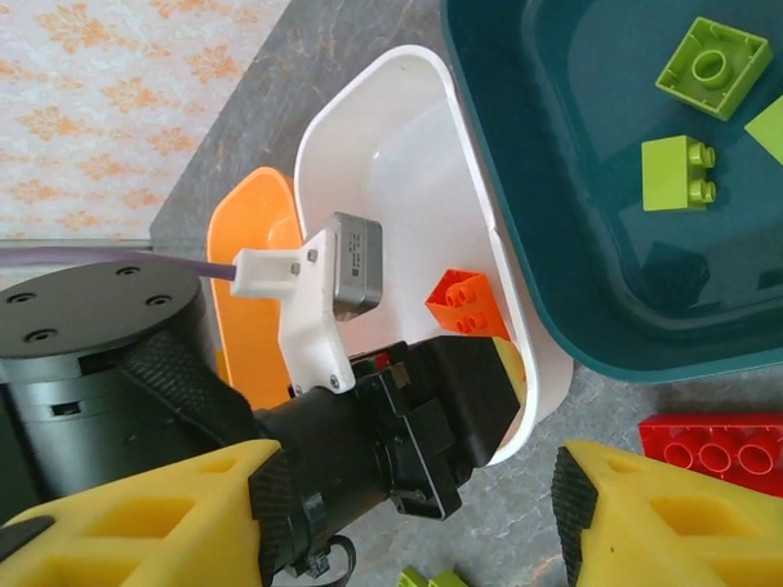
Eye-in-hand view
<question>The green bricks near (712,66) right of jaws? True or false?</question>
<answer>true</answer>
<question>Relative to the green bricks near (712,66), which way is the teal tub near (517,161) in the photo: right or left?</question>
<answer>left</answer>
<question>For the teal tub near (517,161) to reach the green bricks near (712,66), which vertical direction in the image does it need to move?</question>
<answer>up</answer>
